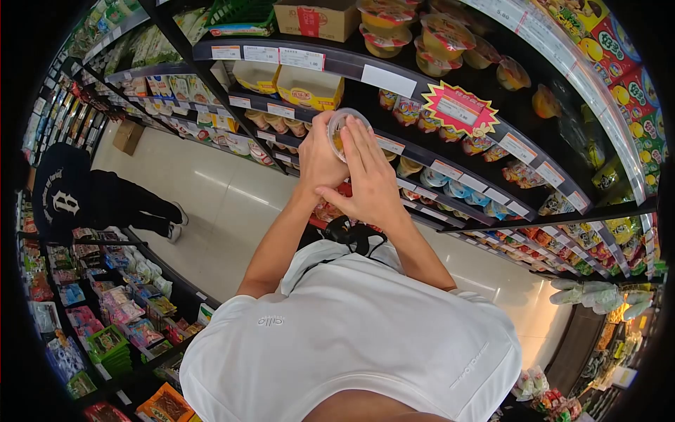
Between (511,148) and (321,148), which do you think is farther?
(511,148)

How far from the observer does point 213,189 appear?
142.7 cm

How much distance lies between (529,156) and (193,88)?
109.1 centimetres

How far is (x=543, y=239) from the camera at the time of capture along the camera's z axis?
2.342 ft

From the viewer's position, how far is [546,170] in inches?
12.32

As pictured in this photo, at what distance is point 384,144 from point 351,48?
0.30 metres

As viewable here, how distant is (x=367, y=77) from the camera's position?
33.0cm

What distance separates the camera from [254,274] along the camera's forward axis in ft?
1.20

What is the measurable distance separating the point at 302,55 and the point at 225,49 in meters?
0.20

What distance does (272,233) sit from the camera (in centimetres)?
36.3

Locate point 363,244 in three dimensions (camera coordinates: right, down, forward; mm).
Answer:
(43, 80, 523)

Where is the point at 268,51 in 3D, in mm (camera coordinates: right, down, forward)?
(-153, -318, 321)

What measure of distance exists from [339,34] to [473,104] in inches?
10.81

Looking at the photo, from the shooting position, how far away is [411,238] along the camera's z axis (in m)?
0.35

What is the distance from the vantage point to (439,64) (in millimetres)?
258

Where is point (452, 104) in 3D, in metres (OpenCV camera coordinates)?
(0.191, -0.191, 0.315)

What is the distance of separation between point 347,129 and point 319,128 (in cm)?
4.2

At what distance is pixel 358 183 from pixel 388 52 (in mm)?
250

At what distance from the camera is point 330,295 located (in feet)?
0.94
